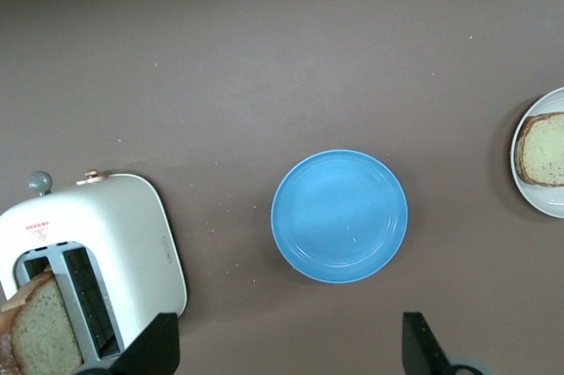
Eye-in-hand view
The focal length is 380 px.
axial distance tip to the toaster located at x=101, y=231 = 23.5 centimeters
the blue plate located at x=339, y=211 offset from fingertips along pointing direction = 39.8 centimeters
the blue plate located at x=339, y=211 offset from gripper (L/R) = right by 4.5 centimeters
lateral gap from the gripper to the toaster located at x=101, y=231 = left by 21.9 centimeters
